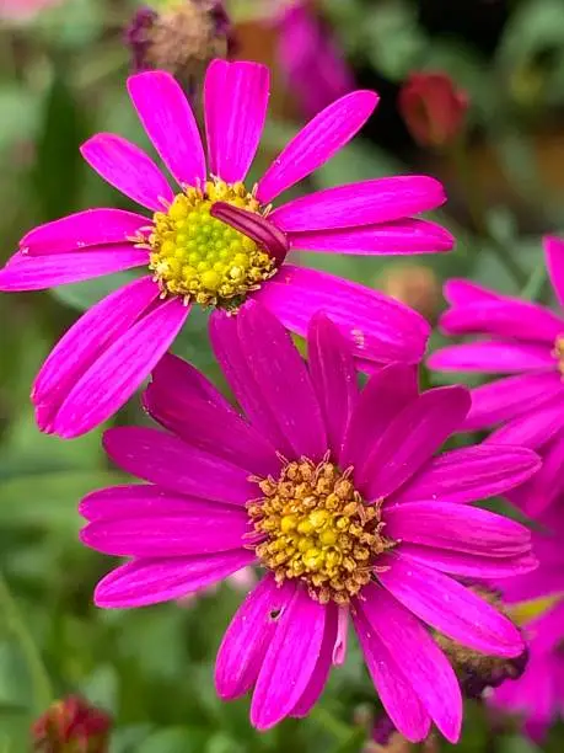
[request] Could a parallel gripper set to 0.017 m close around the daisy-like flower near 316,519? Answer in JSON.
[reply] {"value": false}
